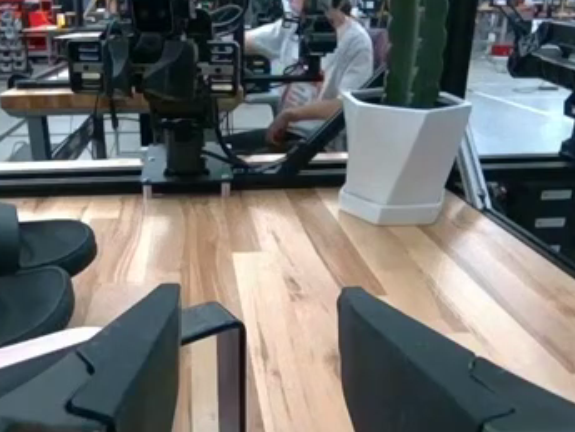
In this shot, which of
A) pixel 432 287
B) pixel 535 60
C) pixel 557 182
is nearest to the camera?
pixel 432 287

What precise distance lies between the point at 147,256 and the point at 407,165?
0.305 m

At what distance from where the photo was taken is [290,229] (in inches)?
25.22

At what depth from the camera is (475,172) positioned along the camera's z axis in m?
0.755

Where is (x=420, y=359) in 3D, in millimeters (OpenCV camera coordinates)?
(18, 19, 76)

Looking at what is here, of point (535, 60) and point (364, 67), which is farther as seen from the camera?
point (364, 67)

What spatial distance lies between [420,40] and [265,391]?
427 mm

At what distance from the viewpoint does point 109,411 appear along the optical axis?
5.9cm

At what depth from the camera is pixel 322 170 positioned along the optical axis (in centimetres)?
79.7

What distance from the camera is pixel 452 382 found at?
7.0cm

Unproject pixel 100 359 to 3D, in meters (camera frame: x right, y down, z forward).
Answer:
(-0.025, 0.019, 0.070)

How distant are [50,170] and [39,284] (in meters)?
0.492

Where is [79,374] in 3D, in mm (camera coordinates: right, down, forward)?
(-27, 20, 66)

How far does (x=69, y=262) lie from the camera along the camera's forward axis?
0.374 metres

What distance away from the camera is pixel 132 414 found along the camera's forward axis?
66 mm

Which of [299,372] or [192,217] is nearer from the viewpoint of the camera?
[299,372]

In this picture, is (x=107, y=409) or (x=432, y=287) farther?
(x=432, y=287)

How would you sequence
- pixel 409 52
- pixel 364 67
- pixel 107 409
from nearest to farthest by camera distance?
pixel 107 409 < pixel 409 52 < pixel 364 67

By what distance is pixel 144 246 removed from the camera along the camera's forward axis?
57.9 centimetres

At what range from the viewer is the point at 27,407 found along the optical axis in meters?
0.057

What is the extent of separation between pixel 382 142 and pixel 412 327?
55.6 centimetres

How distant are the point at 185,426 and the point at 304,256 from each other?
269 millimetres

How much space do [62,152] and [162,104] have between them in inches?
59.86
